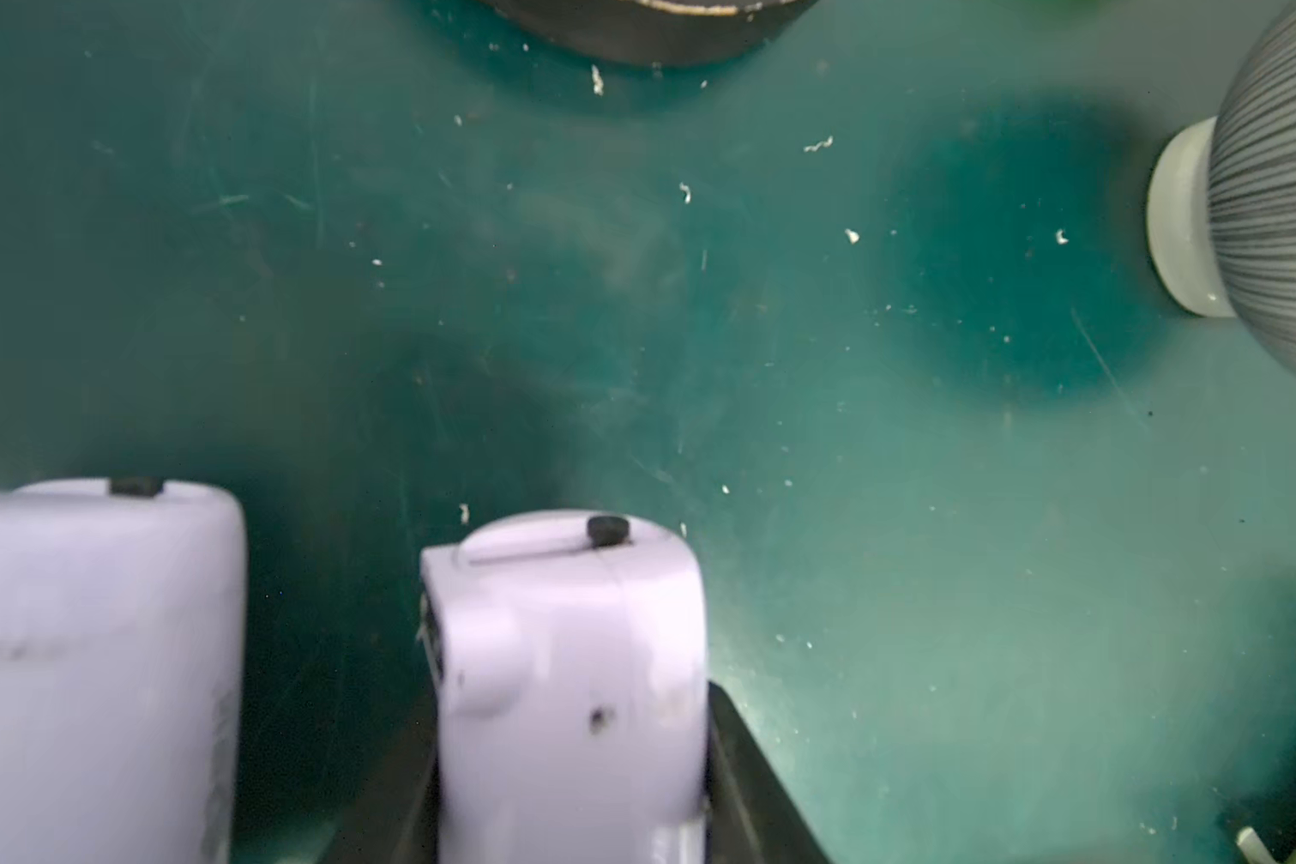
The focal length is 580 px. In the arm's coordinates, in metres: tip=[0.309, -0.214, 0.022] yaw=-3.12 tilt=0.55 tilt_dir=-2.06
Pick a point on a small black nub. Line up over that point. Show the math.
Small black nub: at (607, 529)
Spot straight below the gripper: (566, 716)
Error right in the picture ≈ 0.003 m
Error up in the picture ≈ 0.031 m
Picture right, in the arm's axes = (cos(yaw), sin(yaw)) = (cos(-3.12), sin(-3.12)) = (-1.000, -0.022)
Picture up, in the arm's axes = (-sin(yaw), cos(yaw)) = (0.022, -1.000)
Move = error right · picture right + error up · picture up = 0.003 · (-1.000, -0.022) + 0.031 · (0.022, -1.000) = (-0.002, -0.031) m
New position = tip + move = (0.309, -0.214) + (-0.002, -0.031) = (0.307, -0.245) m
Distance to move = √((-0.002)² + (-0.031)²) = 0.031 m
Lined up before the move (within 0.02 m)? 0.031 ≥ 0.02, so no
